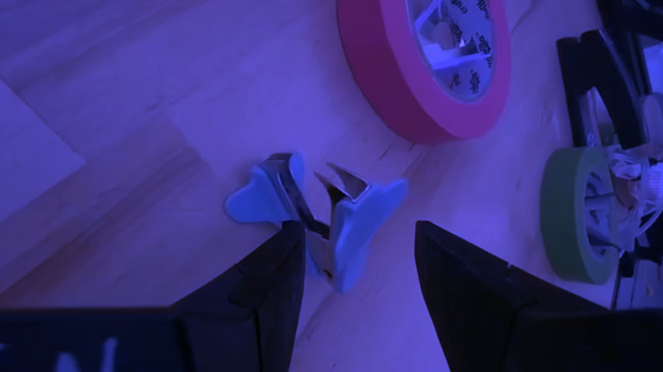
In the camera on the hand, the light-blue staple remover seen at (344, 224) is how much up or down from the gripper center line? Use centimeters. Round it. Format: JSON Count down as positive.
{"down_cm": -1}
